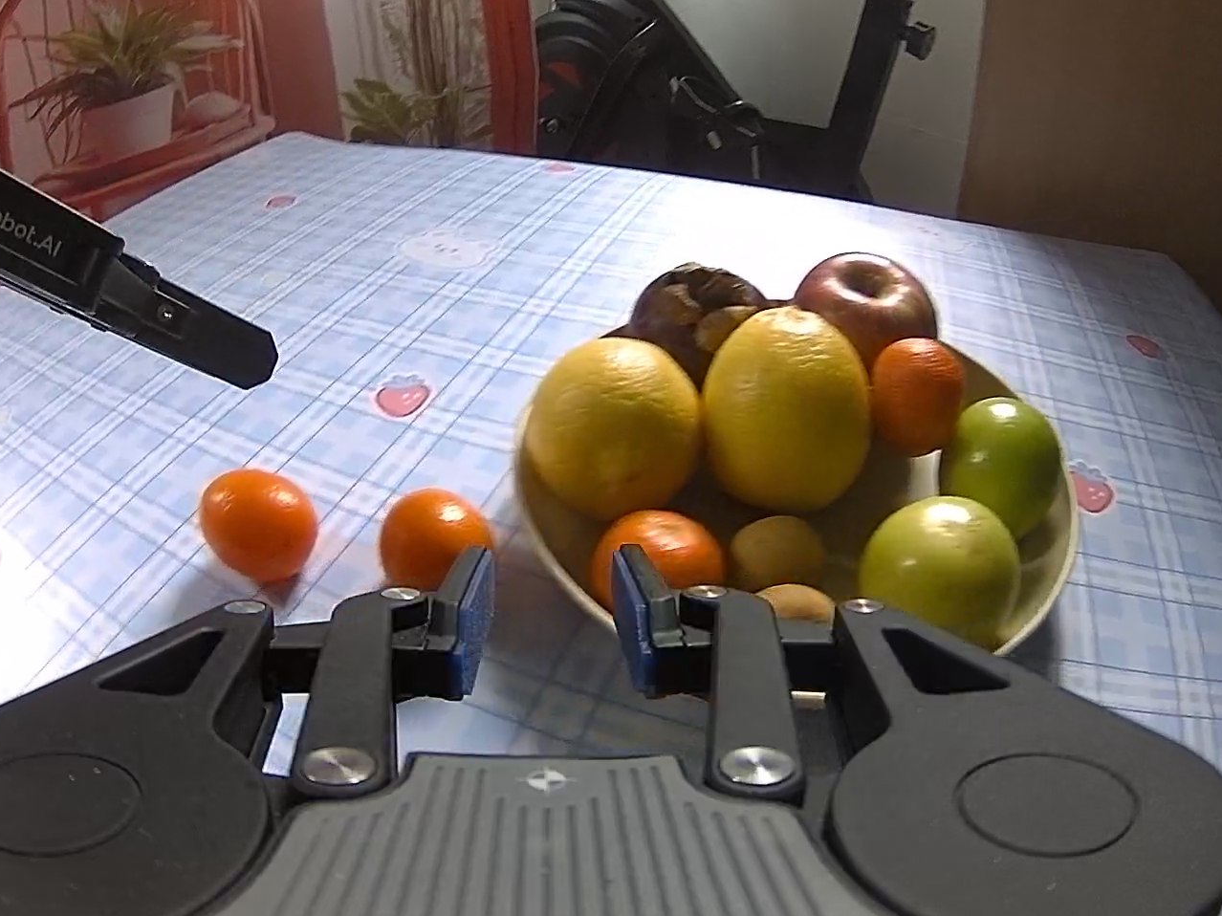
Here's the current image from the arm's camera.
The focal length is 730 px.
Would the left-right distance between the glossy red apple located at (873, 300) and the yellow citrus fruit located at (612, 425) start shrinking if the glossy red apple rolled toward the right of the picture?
no
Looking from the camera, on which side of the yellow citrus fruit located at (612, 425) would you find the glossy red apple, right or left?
right
